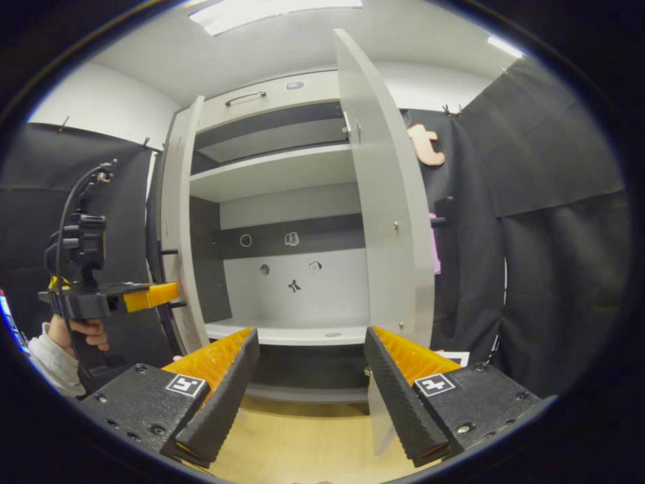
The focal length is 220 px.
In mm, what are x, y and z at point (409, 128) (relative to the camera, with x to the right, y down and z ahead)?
(464, -670, 917)

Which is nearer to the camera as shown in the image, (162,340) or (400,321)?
(400,321)

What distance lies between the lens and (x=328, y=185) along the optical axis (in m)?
0.693

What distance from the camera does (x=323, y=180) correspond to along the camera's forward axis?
599mm

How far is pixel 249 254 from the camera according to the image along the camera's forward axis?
754 mm

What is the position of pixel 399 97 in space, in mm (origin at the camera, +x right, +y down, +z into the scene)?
(482, -991, 961)

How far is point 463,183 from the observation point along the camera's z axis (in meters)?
0.869

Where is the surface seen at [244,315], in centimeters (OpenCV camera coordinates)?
(-29.8, 32.4, 75.2)

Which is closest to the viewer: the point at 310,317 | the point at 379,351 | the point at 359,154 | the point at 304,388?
the point at 379,351

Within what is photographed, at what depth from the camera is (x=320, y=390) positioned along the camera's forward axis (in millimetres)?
523

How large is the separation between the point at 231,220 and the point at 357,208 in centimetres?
45.8

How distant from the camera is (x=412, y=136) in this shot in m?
0.912

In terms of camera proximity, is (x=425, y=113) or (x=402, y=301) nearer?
(x=402, y=301)

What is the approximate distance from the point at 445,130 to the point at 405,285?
47.62 inches

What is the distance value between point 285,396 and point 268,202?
744 millimetres

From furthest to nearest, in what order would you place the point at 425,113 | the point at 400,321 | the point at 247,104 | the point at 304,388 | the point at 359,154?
1. the point at 425,113
2. the point at 304,388
3. the point at 247,104
4. the point at 359,154
5. the point at 400,321

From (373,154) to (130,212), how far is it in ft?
3.911

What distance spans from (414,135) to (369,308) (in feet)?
3.136

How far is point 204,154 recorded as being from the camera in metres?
0.603

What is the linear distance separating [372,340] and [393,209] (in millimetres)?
120

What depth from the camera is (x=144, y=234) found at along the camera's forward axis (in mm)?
865

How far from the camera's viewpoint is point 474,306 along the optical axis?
2.784 ft

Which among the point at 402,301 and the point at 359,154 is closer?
the point at 402,301
